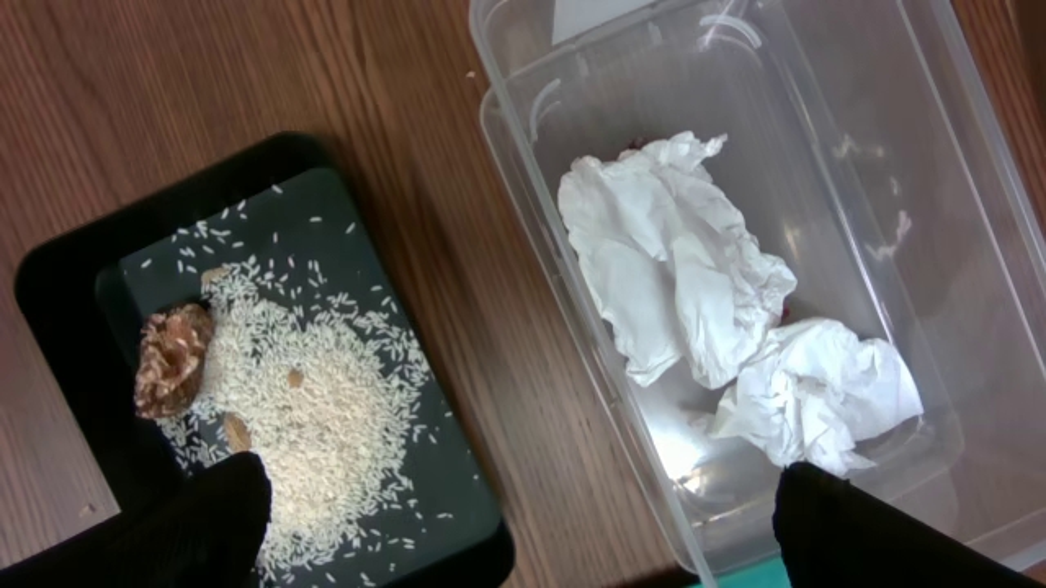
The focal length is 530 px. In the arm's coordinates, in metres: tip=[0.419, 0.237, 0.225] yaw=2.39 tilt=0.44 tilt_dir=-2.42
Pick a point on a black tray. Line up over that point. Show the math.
Black tray: pixel (89, 293)
Where the gripper would land: (506, 343)
Gap right in the picture ≈ -0.249 m
Gap up in the picture ≈ 0.028 m
Picture right, in the arm's axes = (cos(yaw), sin(yaw)) = (cos(2.39), sin(2.39)) = (-0.731, 0.683)
Picture up, in the arm's axes = (-sin(yaw), cos(yaw)) = (-0.683, -0.731)
Move = gap right · picture right + gap up · picture up = -0.249 · (-0.731, 0.683) + 0.028 · (-0.683, -0.731) = (0.163, -0.191) m
New position = tip + move = (0.419, 0.237) + (0.163, -0.191) = (0.582, 0.046) m
Distance to move = √(0.163² + (-0.191)²) = 0.251 m
Already lined up (within 0.02 m)? 0.251 ≥ 0.02, so no
